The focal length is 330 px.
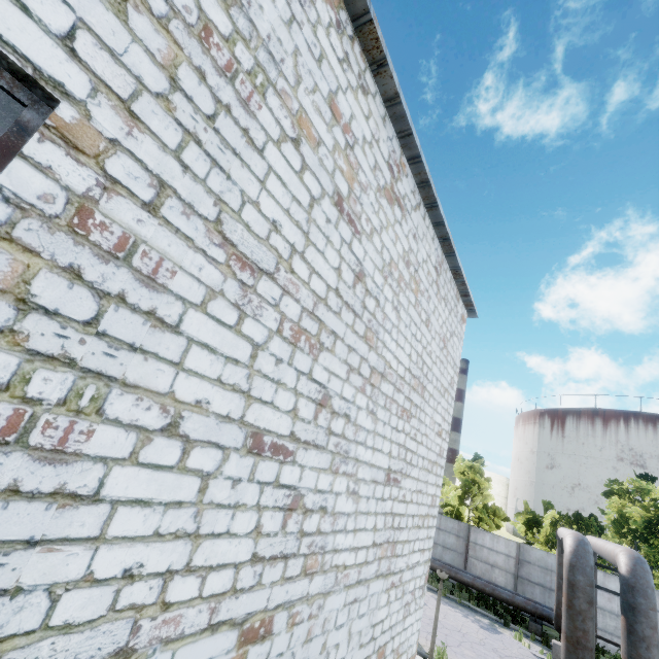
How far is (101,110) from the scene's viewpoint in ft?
7.22

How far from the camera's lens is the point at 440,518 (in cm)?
2388

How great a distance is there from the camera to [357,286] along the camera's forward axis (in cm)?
507

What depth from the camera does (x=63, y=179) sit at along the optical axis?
6.72ft

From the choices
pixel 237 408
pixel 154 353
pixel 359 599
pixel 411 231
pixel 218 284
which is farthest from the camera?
pixel 411 231

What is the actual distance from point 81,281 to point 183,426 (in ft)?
4.42

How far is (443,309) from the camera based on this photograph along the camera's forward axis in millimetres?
8828

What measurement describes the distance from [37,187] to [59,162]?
217 mm

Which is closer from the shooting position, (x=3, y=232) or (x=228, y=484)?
(x=3, y=232)

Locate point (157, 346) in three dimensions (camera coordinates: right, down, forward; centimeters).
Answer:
(-134, 13, 256)

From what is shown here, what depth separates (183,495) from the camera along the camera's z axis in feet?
9.16

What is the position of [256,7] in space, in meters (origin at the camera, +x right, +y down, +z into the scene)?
(-0.72, -3.18, 3.26)

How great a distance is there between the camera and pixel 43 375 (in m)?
2.00

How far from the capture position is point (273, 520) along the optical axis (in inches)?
146

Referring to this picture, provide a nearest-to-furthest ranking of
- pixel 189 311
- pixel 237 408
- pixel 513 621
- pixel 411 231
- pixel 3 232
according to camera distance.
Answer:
pixel 3 232 → pixel 189 311 → pixel 237 408 → pixel 411 231 → pixel 513 621

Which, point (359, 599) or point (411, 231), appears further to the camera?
point (411, 231)

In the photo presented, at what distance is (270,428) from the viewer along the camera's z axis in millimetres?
3613

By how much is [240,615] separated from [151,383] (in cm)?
266

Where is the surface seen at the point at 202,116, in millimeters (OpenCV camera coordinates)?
(-1085, -1814, 2811)

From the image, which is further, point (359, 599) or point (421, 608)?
point (421, 608)

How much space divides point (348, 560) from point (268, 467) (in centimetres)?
275

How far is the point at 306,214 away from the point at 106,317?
2502 mm

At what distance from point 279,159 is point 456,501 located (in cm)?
2958
